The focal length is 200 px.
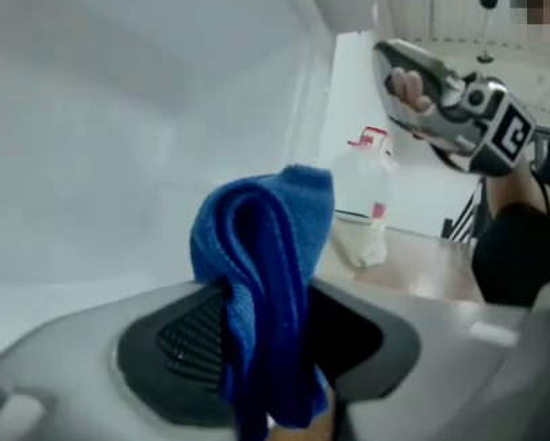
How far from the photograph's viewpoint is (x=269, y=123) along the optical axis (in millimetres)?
159

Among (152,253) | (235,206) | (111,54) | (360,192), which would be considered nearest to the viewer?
(235,206)

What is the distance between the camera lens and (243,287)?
90mm

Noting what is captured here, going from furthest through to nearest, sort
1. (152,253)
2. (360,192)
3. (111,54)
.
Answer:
(360,192) > (152,253) > (111,54)

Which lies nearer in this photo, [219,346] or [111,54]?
[219,346]

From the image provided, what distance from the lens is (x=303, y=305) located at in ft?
0.295

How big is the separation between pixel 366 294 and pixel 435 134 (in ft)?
0.587

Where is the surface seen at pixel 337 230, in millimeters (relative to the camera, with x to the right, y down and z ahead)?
(175, 31, 575)

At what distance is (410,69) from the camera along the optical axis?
0.481 feet

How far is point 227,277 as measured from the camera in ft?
0.298

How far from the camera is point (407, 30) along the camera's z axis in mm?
1849

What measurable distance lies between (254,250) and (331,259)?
531mm

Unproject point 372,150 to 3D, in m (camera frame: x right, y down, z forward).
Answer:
(0.414, -0.277, 0.783)

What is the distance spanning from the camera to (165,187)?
0.689ft

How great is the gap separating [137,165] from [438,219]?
11.056ft

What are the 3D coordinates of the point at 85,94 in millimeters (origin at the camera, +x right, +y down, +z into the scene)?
(-184, -114, 124)

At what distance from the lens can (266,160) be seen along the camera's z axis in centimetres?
16.2

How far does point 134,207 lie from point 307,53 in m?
0.242

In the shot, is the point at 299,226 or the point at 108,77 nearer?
the point at 299,226

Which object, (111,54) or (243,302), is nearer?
(243,302)

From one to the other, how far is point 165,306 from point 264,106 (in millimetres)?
163

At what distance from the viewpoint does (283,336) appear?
0.295ft
